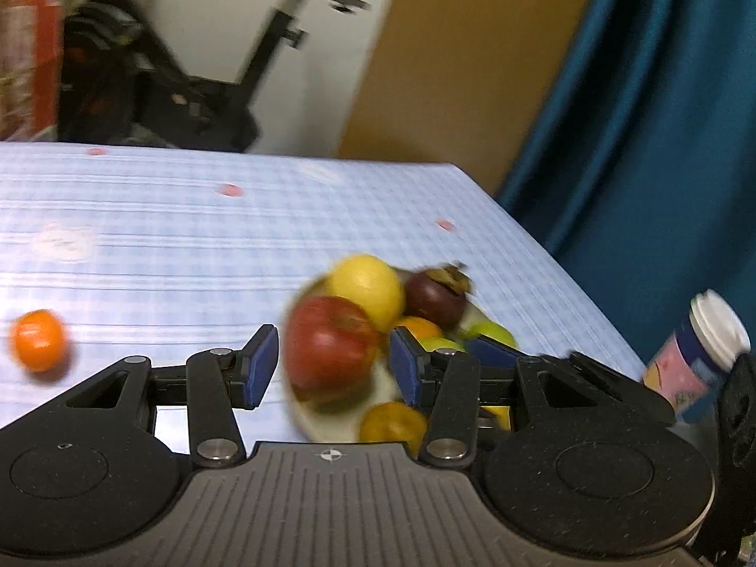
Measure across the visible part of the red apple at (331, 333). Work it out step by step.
Actual size ≈ 6.4 cm
Opposite edges: (320, 401), (338, 297)
Size in the image = sqrt((338 - 320)^2 + (401 - 297)^2) = 106 px
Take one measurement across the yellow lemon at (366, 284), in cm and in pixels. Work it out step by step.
Actual size ≈ 5.8 cm
Opposite edges: (337, 263), (402, 311)
Size in the image = sqrt((402 - 337)^2 + (311 - 263)^2) = 81 px
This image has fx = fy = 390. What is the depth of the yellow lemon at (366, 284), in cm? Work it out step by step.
Depth = focal length * actual size / size in the image = 390 * 5.8 / 81 = 27.9 cm
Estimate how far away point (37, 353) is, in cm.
17.3
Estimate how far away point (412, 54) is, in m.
0.570
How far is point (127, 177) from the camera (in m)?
0.368
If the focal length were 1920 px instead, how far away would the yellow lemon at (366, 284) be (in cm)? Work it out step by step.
Depth = focal length * actual size / size in the image = 1920 * 5.8 / 81 = 137.5 cm
